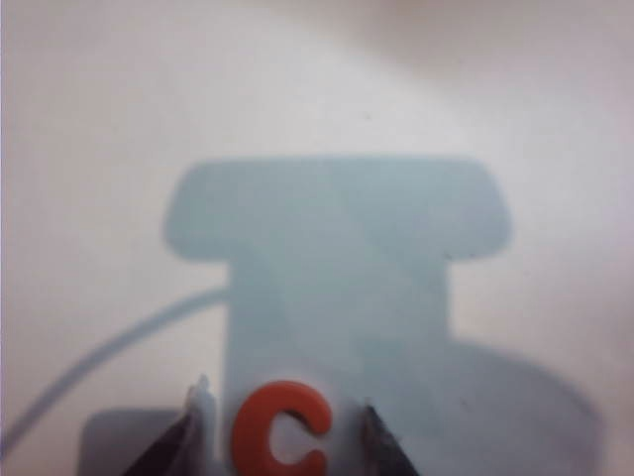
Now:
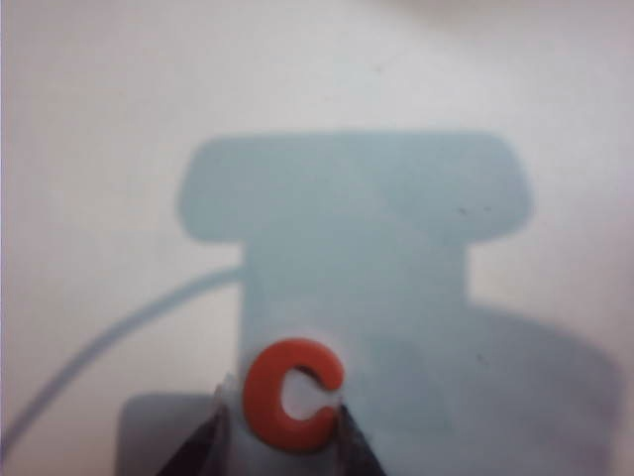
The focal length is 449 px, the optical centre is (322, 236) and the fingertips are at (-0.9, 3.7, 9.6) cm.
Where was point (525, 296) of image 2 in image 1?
[506, 334]
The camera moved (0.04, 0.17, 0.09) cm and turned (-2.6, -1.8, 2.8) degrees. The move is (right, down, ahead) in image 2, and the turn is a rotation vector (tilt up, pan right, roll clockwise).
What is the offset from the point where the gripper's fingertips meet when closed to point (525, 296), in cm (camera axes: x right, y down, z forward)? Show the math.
Match in image 1: (506, 334)
Lens distortion: small
With the camera's turn undone = (506, 334) rotated by (2.6, 1.8, -2.8) degrees = (525, 305)
Parallax in y = 305 - 296 = 9 px, too small to triangulate
Estimated depth ≈ 9.8 cm
Right of the camera = (x - centre x) * depth / focal length = (525 - 322) * 9.8 / 449 = 4.4 cm
Down from the camera = (y - centre y) * depth / focal length = (296 - 236) * 9.8 / 449 = 1.3 cm
Offset = (right, down, depth) - fingertips = (4.4, 1.3, 9.8) - (-0.9, 3.7, 9.6) = (5.3, -2.4, 0.2) cm
Between the fingers? no
